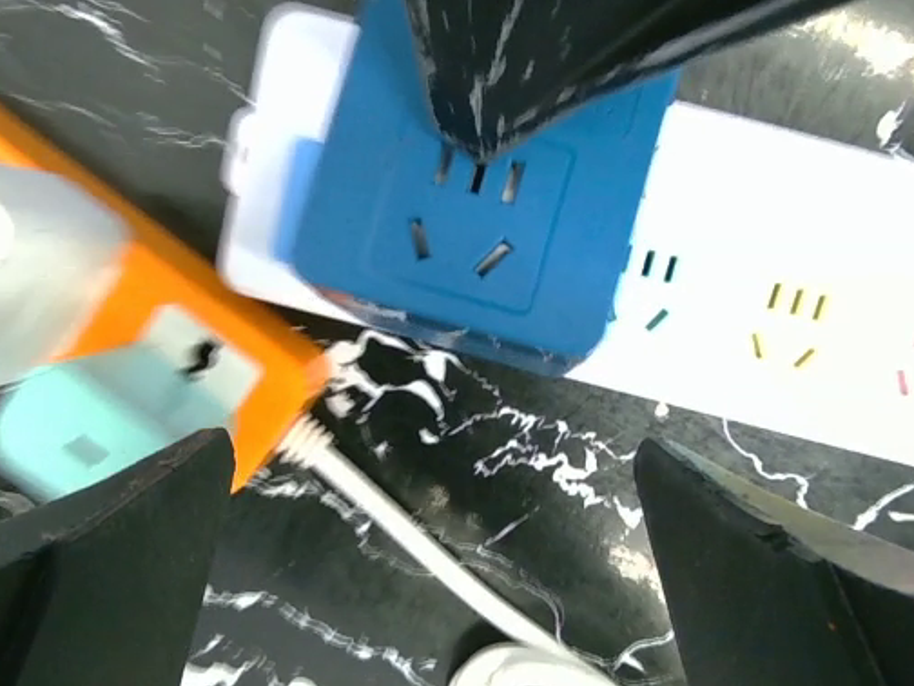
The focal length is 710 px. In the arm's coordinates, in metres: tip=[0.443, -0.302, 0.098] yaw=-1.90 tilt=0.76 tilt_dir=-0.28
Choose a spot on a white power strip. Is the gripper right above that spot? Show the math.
White power strip: at (833, 309)
Spot straight below the gripper: (446, 396)
Error right in the image ~ 0.106 m
Error up in the image ~ 0.031 m
Image right, in the arm's axes = (cos(yaw), sin(yaw)) = (cos(-1.90), sin(-1.90)) = (-0.323, -0.946)
Image up, in the arm's axes = (-sin(yaw), cos(yaw)) = (0.946, -0.323)
Move = error right * image right + error up * image up = 0.106 * (-0.323, -0.946) + 0.031 * (0.946, -0.323) = (-0.005, -0.110) m
Goal = tip + move = (0.443, -0.302) + (-0.005, -0.110) = (0.438, -0.412) m
Distance to move = sqrt((-0.005)**2 + (-0.110)**2) = 0.110 m
Lined up (within 0.02 m)? 0.110 >= 0.02, so no
